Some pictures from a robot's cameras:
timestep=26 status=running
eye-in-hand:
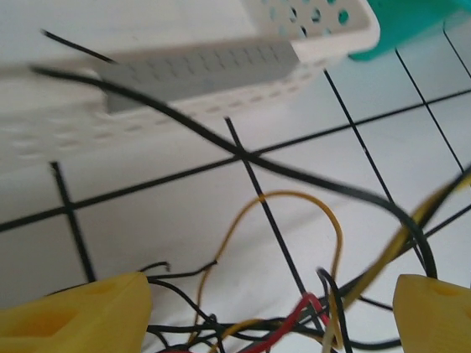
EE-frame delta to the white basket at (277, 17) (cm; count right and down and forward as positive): +0.5, -6.5, +18.3
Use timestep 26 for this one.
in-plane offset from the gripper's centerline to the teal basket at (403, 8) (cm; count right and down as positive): +8.8, -7.1
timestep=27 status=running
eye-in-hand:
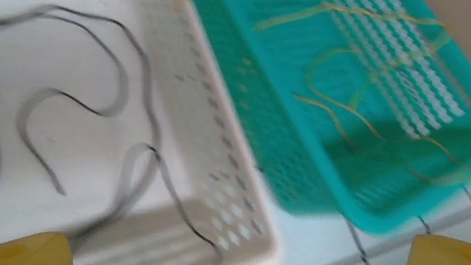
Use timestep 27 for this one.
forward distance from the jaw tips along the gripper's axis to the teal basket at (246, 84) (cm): 22.4
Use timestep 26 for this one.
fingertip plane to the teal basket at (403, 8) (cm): 17.4
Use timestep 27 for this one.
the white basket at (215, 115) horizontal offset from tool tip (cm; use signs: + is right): -1.5
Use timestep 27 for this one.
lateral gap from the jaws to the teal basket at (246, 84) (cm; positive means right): +0.7
